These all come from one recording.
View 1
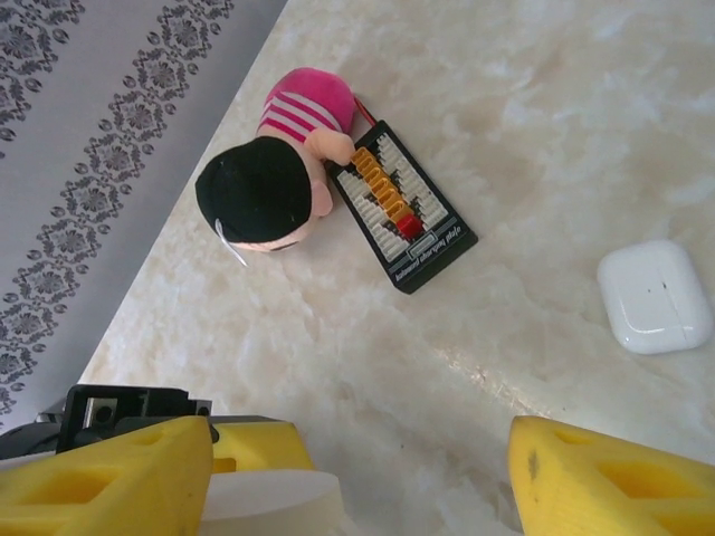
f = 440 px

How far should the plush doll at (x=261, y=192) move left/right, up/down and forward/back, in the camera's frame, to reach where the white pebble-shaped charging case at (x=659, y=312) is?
227 mm right, 81 mm down and 115 mm back.
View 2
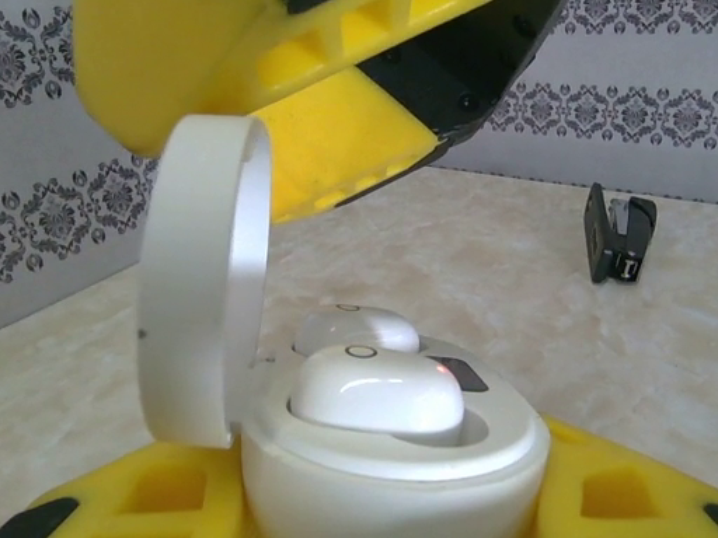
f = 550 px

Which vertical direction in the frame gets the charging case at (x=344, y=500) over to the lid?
Up.
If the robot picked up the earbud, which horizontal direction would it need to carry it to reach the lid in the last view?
Left.
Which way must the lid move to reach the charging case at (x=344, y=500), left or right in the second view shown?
Right.
